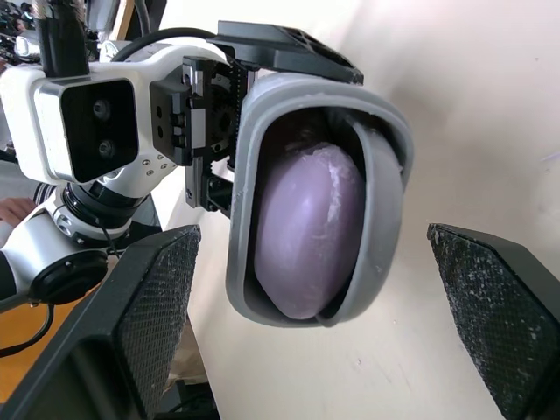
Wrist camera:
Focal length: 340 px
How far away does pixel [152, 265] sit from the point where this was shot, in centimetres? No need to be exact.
7 cm.
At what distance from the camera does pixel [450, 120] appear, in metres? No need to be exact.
0.14 m.
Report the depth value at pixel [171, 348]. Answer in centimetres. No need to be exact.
8 cm.
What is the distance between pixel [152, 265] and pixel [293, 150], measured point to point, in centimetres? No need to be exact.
4 cm.
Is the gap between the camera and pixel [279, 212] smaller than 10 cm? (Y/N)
Y.
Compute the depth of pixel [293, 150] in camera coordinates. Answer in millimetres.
86 mm.
